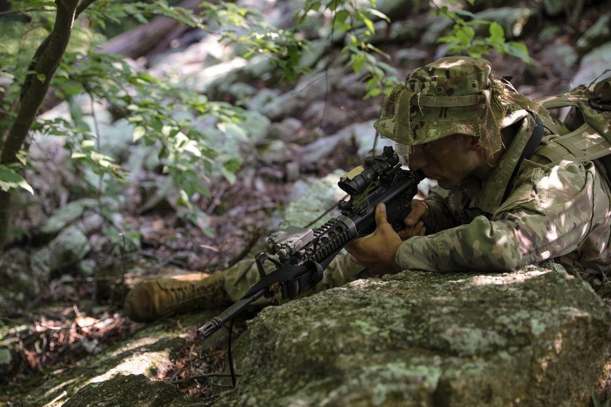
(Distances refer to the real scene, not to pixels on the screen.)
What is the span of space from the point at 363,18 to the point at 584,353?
9.78ft

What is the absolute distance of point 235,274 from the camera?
12.3 feet

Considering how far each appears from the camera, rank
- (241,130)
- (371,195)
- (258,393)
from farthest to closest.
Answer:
(241,130) > (371,195) > (258,393)

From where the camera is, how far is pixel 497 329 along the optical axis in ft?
5.74

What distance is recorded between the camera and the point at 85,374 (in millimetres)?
3391

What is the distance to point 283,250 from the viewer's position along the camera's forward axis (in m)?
2.28

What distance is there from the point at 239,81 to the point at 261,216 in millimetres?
6265

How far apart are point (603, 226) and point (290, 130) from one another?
22.6 ft

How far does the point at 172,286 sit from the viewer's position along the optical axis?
391 centimetres

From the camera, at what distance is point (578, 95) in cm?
330

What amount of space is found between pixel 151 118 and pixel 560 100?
3.14 meters

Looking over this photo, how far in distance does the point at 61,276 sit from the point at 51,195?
2170mm

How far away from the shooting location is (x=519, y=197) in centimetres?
249

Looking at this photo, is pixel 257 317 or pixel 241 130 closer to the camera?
pixel 257 317

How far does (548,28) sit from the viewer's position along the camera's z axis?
9.02 meters

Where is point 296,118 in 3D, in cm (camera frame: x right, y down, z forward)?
(-19, -183, 970)

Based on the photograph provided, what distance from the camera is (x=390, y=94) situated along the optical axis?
9.73 ft

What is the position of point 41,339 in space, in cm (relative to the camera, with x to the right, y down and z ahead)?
(-242, 125, 414)

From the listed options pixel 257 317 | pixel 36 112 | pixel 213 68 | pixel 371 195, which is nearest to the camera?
pixel 257 317

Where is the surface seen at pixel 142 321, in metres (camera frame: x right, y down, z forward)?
(-1.43, 1.03, 3.95)

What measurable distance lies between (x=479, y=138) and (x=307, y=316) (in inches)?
60.5

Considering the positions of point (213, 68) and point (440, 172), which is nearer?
point (440, 172)
